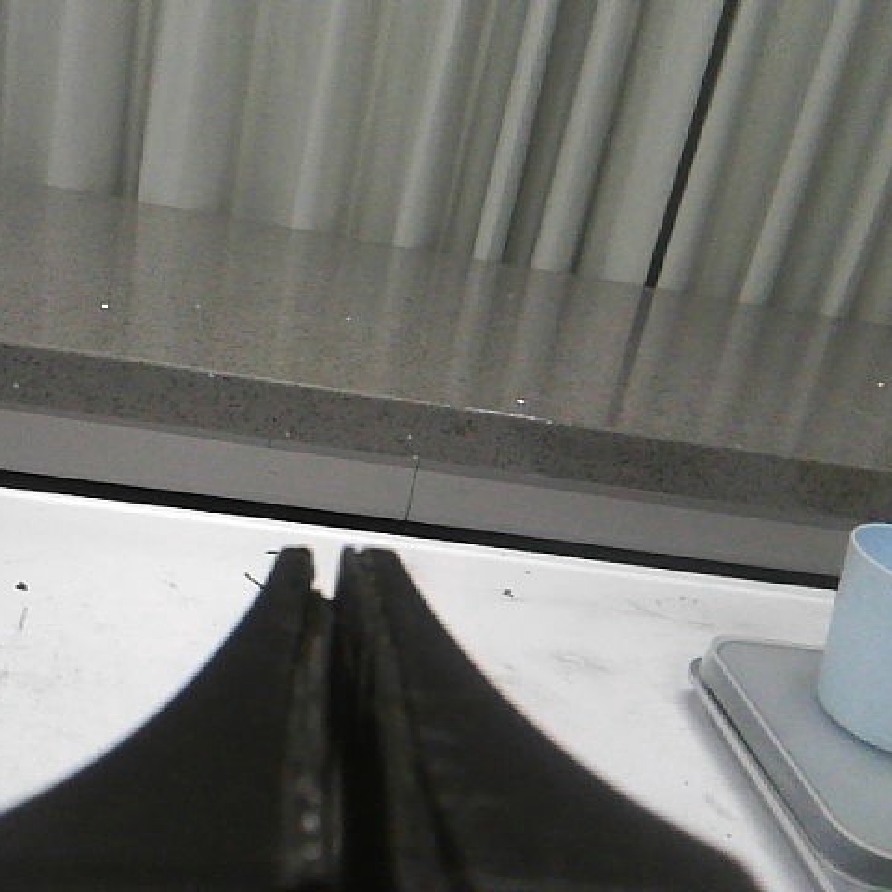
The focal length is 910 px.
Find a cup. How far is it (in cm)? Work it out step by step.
Position in the image: (879, 668)
Opposite edges: (878, 524), (878, 746)
Size in pixels = 746 - 524 = 222 px
True size: about 9.9 cm
Distance from the camera = focal length * true size / size in pixels = 910 * 9.9 / 222 = 40.6 cm
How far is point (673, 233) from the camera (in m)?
1.217
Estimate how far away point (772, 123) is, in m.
1.191
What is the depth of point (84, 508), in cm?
57.0
